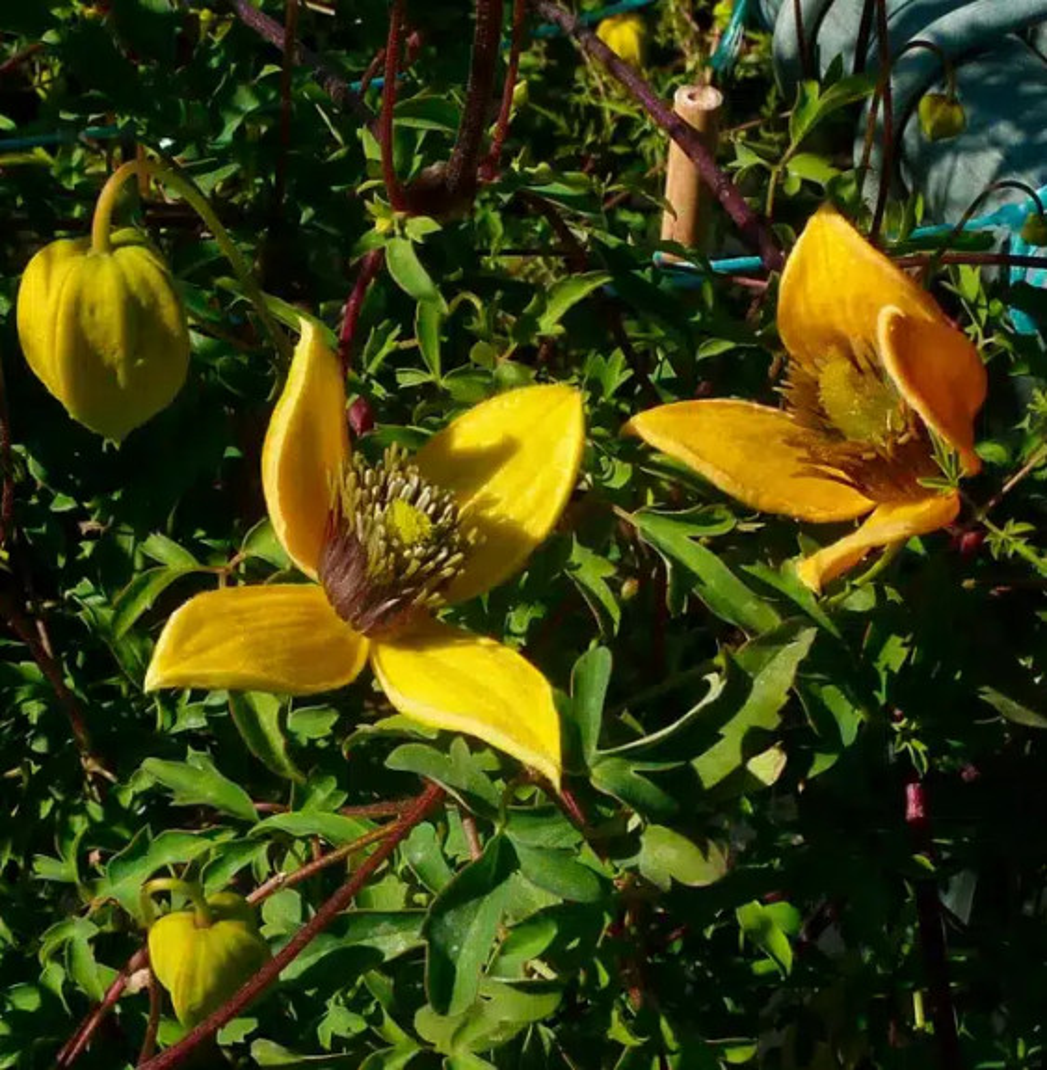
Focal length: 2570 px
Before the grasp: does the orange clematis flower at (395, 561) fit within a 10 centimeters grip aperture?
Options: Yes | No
Yes

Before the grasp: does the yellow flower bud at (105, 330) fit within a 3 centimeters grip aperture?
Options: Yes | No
Yes

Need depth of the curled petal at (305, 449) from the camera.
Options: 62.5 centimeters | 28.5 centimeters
28.5 centimeters

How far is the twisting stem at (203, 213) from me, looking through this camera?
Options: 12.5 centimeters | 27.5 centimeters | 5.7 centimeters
27.5 centimeters

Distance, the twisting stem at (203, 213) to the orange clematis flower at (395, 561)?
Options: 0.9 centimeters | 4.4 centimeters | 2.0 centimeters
4.4 centimeters

